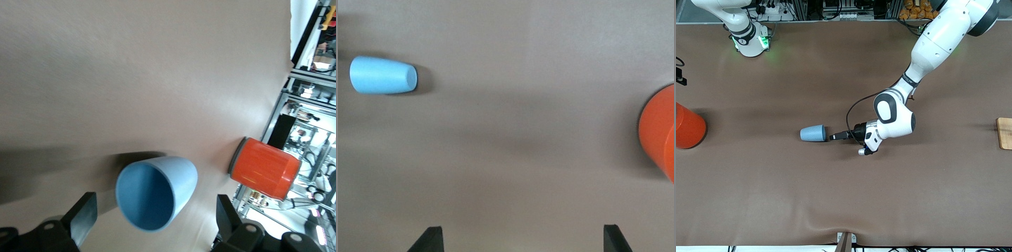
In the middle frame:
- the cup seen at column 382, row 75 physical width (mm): 74
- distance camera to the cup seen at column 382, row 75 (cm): 53.9
